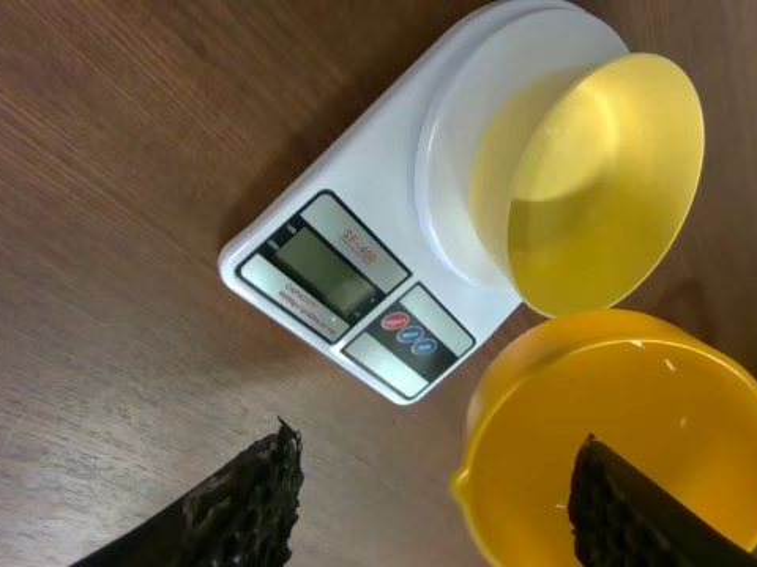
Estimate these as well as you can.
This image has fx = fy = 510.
end effector to the yellow scoop at (589, 163) axial:
0.200 meters
sideways and up-down TCP shift to the yellow scoop at (589, 163):
Right 0.077 meters / up 0.011 meters
left/right shift for the scale at (360, 265):
Left 0.040 meters
forward TCP travel left to the scale at (360, 265):
0.156 meters
